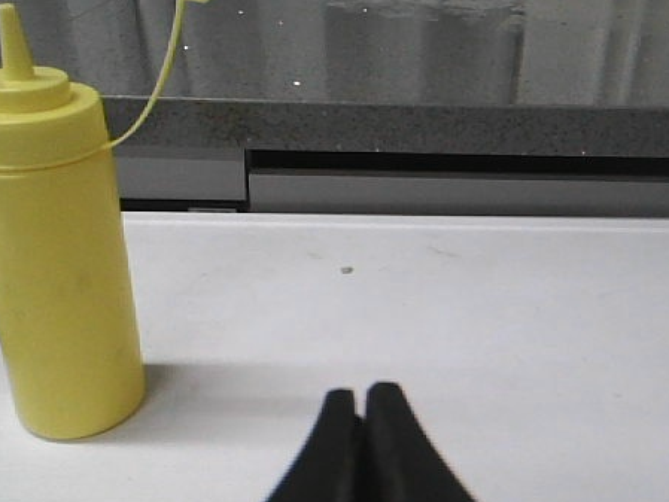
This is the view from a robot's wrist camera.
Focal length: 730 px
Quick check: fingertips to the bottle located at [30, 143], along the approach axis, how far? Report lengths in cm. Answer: 18.8 cm
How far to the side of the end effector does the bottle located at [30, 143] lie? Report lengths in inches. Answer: Left by 5.3 in
